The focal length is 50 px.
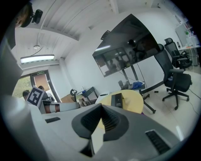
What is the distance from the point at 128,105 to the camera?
359 mm

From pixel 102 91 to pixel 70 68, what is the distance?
1.720 meters

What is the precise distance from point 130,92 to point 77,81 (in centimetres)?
194.9

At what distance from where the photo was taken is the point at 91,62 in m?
1.411

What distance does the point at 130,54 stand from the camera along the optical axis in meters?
0.588

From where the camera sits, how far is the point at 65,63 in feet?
6.372

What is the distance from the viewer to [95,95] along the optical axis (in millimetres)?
1681

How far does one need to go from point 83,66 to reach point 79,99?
1.348 metres

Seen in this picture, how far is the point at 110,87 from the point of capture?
1421mm

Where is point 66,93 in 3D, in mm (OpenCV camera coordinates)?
(-1577, 599, 1846)

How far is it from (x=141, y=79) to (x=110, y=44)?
45.61 inches

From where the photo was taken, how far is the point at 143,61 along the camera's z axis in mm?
912

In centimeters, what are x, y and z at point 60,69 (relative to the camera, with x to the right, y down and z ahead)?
(-200.3, -50.7, 192.1)

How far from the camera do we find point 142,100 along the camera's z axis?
30.4 cm

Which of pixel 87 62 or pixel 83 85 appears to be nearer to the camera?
pixel 87 62

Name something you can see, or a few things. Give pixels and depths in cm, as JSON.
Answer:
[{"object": "telephone", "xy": [118, 100], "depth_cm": 40.9}]

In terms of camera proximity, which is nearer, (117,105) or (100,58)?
(117,105)

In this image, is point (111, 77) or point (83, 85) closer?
point (111, 77)
